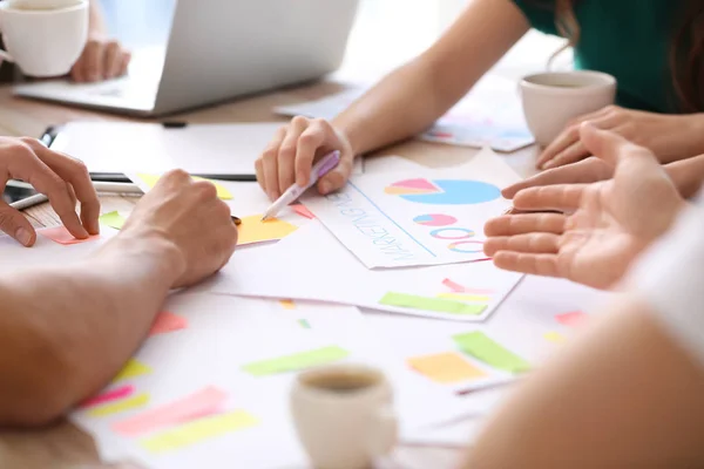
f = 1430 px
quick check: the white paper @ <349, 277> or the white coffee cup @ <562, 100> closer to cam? The white paper.
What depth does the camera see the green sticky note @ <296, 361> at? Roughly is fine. 1020 mm.
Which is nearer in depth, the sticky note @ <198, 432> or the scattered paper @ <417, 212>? The sticky note.
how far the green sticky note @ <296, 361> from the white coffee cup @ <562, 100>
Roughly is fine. 557 mm.
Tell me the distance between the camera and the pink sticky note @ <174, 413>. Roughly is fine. 963 mm.
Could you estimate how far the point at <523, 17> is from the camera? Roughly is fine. 1608 mm.
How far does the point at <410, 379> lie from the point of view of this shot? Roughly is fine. 995 mm.
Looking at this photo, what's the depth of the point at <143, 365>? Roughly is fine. 1026 mm.
